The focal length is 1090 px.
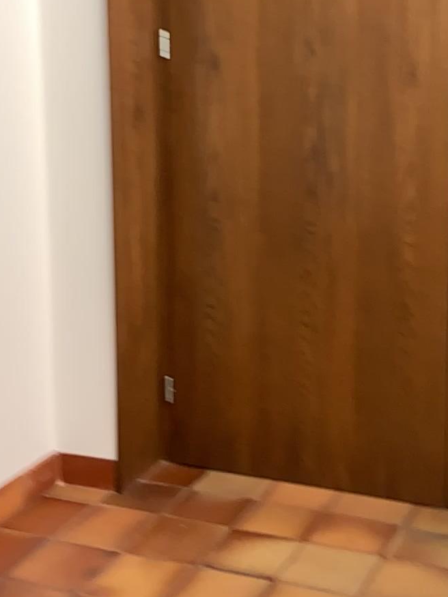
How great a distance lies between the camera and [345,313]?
3596 millimetres

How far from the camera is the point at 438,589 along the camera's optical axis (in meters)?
3.11

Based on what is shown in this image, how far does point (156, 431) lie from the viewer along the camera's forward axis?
157 inches

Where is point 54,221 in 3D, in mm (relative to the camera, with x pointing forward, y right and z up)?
(3694, -568, 261)

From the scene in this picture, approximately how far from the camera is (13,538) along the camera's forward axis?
11.4 feet

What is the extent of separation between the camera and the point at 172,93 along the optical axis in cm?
366

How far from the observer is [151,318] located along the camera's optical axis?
12.6 feet

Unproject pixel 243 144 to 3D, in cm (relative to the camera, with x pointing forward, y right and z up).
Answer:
(360, 6, 51)

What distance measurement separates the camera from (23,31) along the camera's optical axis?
354 centimetres

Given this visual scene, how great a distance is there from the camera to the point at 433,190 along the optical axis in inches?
132

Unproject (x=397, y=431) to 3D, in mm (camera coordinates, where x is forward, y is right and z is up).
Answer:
(3629, 576, -439)

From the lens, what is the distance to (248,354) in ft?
12.4
